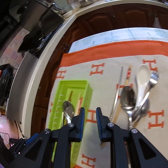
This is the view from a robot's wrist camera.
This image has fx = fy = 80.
Let me know the depth of point (72,70). (Unit: inches) Return JSON. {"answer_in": 13.0}
Let me know the depth of the tray at (88,90). (Unit: inches) Return JSON. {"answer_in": 8.4}
Let me know the depth of point (68,66). (Unit: inches) Return JSON. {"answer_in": 14.0}
Let me know the depth of point (72,74). (Unit: inches) Return JSON. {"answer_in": 12.6}
Let me know the depth of point (133,86). (Unit: inches) Return JSON. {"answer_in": 7.0}
Let me know the depth of point (111,82). (Unit: inches) Return JSON. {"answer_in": 8.6}
What is the Euclidean distance between point (121,56) and the tray at (88,90), in inches? Return JSON. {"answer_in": 6.2}
